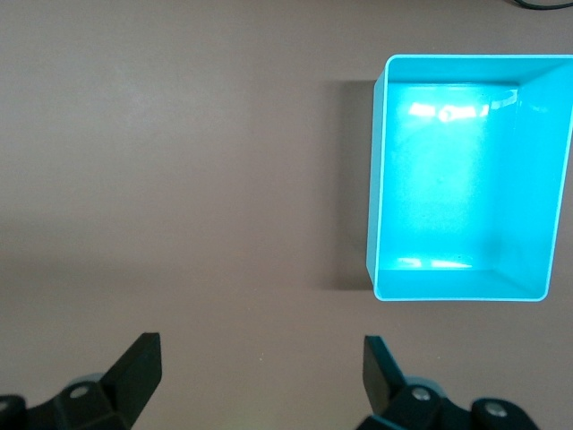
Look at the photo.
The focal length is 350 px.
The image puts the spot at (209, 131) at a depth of 0.537 m.
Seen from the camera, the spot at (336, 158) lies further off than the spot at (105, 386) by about 0.429 m.
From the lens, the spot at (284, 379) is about 0.612 m away.
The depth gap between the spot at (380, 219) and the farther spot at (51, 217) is 0.104 m.
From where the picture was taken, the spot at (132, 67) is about 0.520 m away.
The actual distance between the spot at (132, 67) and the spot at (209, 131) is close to 0.148 m.
